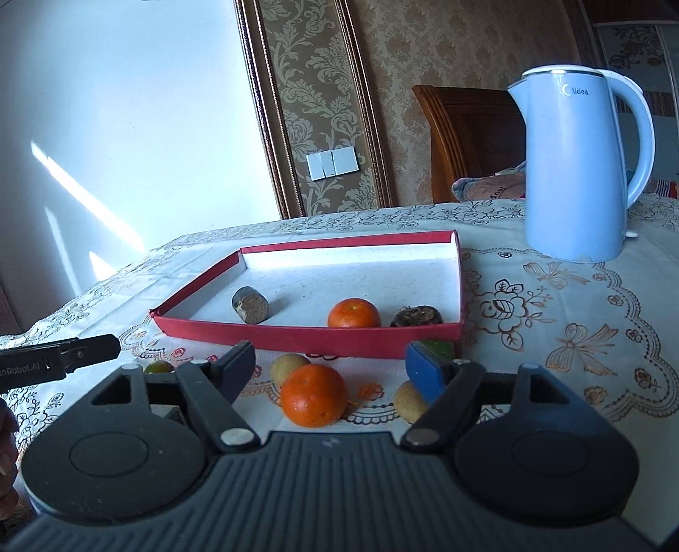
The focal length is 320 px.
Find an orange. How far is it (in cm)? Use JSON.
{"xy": [314, 395], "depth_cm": 17.6}
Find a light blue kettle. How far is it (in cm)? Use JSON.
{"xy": [578, 194], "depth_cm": 27.2}
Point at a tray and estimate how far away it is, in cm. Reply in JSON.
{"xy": [411, 269], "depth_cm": 36.1}
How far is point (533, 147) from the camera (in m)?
0.31
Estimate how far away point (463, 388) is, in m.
0.07
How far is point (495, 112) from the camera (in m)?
1.20
